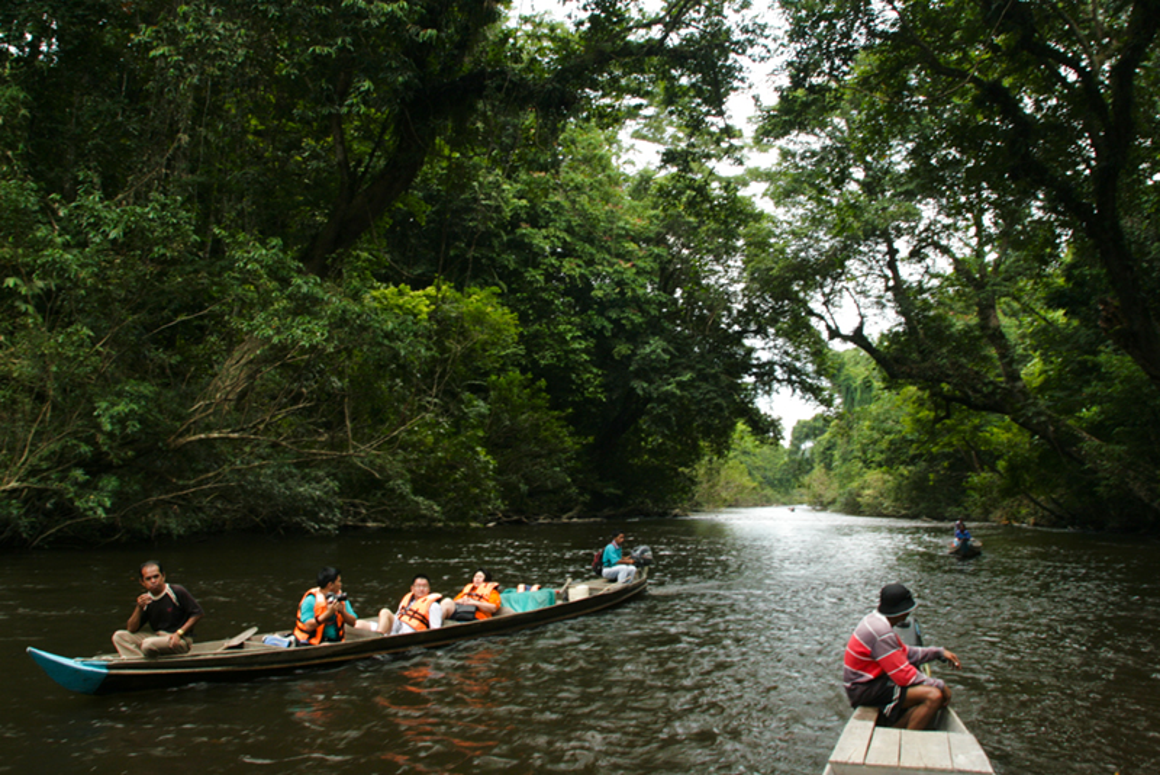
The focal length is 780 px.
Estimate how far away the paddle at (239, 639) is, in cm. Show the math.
Opposite edges: (221, 649), (258, 628)
Physical size ≈ 43.8 cm
Size in the image = √((258 − 221)² + (649 − 628)²) = 43 px
Distance = focal length × physical size / size in the image = 780 × 43.8 / 43 = 794.5 cm
